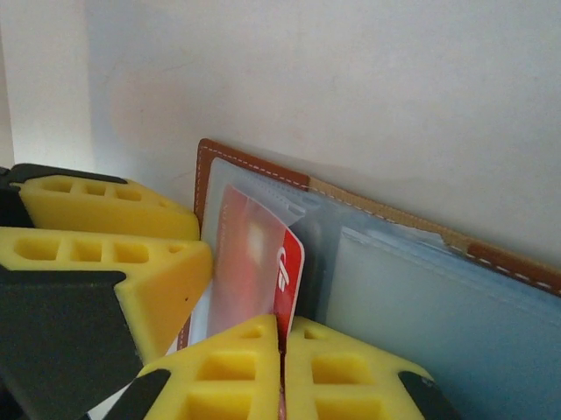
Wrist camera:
the wallet left or right of hand:
right
the red VIP card at pixel (259, 255) left-right offset:
left by 0.7 cm
